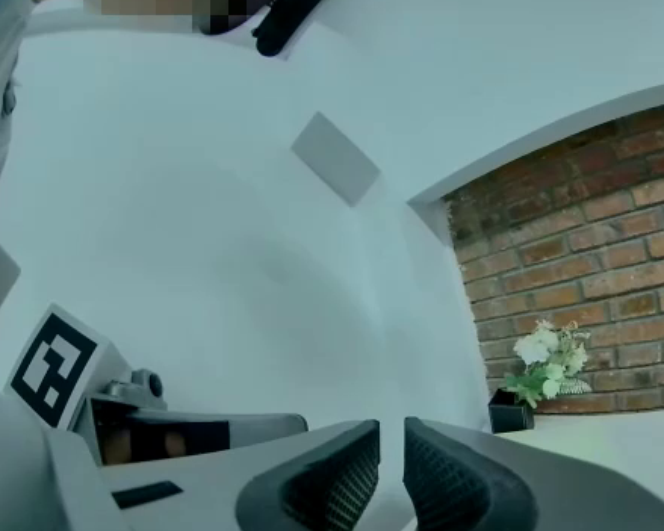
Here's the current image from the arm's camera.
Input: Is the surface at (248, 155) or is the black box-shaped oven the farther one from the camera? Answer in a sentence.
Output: I don't see the black box-shaped oven anywhere in the frame.
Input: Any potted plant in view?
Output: yes
